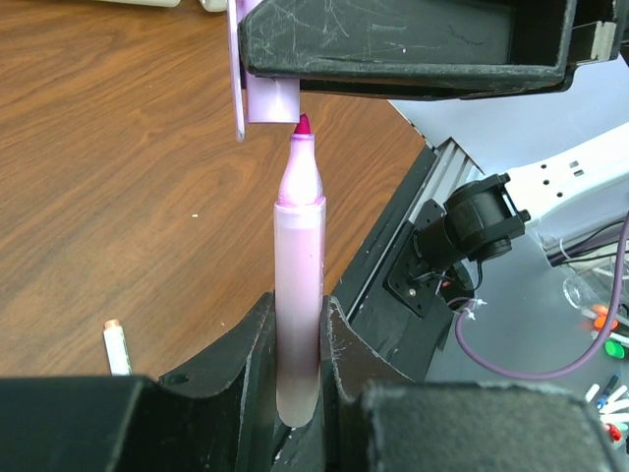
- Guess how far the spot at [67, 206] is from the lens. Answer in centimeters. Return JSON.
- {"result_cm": 32.0}
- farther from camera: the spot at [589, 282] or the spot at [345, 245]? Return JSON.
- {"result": "spot at [589, 282]"}
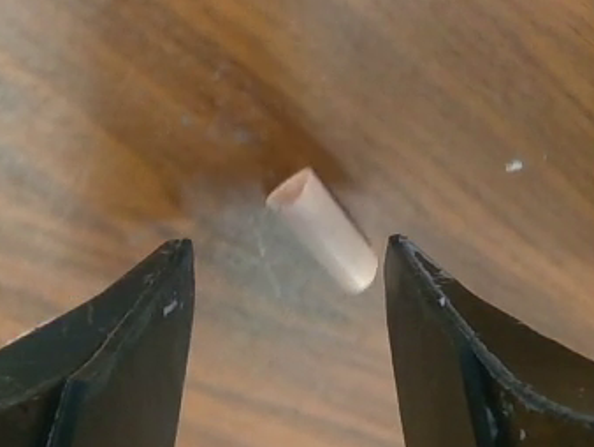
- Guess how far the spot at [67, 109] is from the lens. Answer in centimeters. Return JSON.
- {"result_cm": 14.4}
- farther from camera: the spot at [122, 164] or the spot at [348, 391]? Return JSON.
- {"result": "spot at [348, 391]"}
